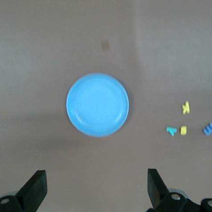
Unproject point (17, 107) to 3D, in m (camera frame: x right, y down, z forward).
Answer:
(-0.297, 0.004, 0.575)

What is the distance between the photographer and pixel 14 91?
568mm

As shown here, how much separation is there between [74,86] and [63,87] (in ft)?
0.15

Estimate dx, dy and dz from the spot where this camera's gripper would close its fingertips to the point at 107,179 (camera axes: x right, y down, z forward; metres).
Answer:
(0.013, 0.198, 0.441)

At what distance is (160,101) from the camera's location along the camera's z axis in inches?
21.95

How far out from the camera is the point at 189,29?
0.52m

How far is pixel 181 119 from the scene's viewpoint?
0.56 m

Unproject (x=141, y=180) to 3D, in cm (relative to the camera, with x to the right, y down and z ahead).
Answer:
(12.5, 26.5, 60.1)

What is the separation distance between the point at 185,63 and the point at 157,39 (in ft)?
0.38

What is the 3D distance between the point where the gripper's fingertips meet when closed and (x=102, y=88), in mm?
404

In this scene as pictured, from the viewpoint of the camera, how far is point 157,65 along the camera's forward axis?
541 millimetres

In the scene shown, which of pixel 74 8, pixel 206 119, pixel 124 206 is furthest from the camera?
pixel 124 206

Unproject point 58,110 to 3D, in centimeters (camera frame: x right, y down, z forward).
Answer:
(-15.6, 1.4, 57.2)

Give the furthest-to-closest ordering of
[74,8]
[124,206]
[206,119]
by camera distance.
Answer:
[124,206]
[206,119]
[74,8]

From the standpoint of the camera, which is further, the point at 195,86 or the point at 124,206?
the point at 124,206

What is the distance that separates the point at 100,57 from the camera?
0.54 m

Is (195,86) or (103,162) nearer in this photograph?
(195,86)

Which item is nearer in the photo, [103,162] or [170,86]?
[170,86]

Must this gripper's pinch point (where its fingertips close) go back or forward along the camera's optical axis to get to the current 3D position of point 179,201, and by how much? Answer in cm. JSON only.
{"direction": "back", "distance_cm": 6.6}

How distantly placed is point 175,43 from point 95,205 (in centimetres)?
62.1

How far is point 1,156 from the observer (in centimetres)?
60.4

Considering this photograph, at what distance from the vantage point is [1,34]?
541 millimetres

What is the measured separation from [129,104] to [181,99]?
171mm

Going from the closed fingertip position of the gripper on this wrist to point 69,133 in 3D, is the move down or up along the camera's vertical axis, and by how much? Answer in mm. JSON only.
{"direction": "down", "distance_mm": 28}

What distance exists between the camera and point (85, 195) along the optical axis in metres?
0.62

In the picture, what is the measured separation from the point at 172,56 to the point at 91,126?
0.34m

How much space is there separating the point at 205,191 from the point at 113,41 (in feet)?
2.00
